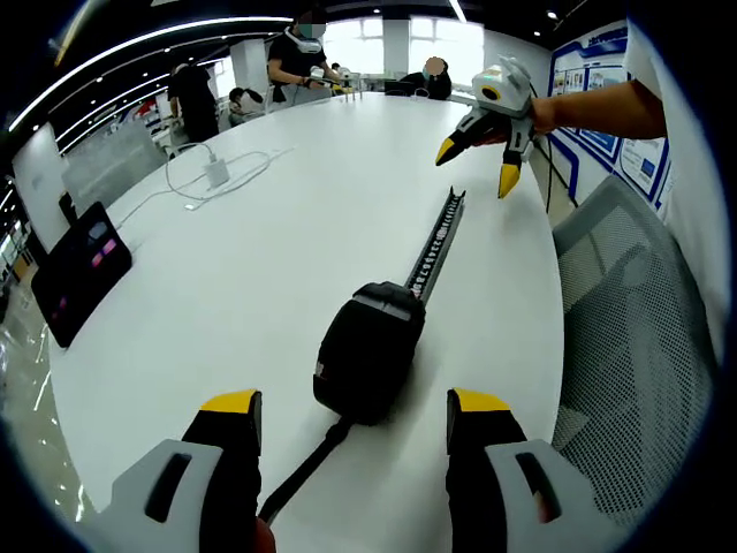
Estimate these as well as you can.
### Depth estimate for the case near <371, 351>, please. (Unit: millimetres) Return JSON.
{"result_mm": 108}

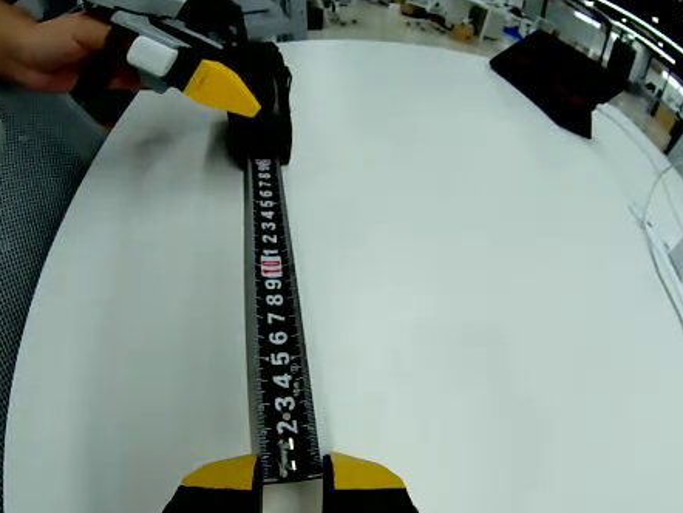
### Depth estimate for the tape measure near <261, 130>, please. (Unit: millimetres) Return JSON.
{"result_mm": 204}

